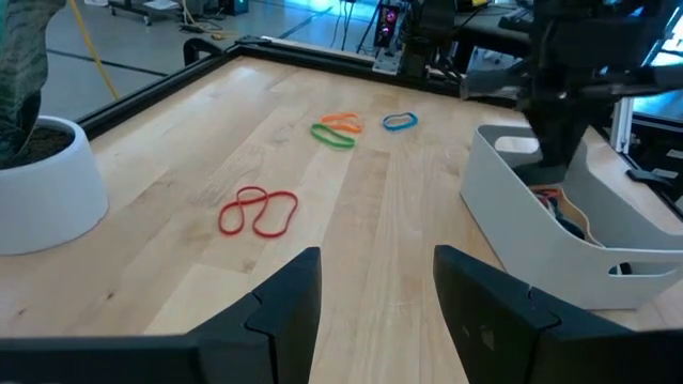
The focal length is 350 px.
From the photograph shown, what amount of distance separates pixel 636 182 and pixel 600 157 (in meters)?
0.07

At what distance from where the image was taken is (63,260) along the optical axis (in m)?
0.27

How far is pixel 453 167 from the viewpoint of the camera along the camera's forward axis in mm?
461

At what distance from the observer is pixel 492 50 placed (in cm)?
106.9

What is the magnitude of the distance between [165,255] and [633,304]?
1.279 ft

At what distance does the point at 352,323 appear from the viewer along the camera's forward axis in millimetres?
255

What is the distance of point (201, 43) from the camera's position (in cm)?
64.1

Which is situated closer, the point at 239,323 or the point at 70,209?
the point at 239,323

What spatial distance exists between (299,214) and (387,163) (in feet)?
0.51

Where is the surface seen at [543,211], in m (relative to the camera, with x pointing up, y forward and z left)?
(-0.015, 0.261, -0.154)

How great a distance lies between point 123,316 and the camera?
0.24 metres

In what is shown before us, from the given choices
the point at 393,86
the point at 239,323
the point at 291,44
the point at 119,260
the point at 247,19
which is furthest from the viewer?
the point at 247,19

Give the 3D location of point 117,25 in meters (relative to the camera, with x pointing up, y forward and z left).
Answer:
(1.657, 3.439, 2.230)

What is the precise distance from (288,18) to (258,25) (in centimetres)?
53.1

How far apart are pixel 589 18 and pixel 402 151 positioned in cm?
24.7

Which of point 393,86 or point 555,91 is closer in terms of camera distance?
point 555,91

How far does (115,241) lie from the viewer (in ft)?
0.95

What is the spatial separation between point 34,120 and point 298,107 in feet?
1.13

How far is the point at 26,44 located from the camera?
211mm

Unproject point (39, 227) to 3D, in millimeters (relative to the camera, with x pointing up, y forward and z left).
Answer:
(-27, 261, 229)

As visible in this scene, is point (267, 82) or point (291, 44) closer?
point (267, 82)

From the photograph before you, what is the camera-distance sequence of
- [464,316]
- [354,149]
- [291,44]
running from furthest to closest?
[291,44] > [354,149] > [464,316]

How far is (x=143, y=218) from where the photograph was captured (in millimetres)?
313
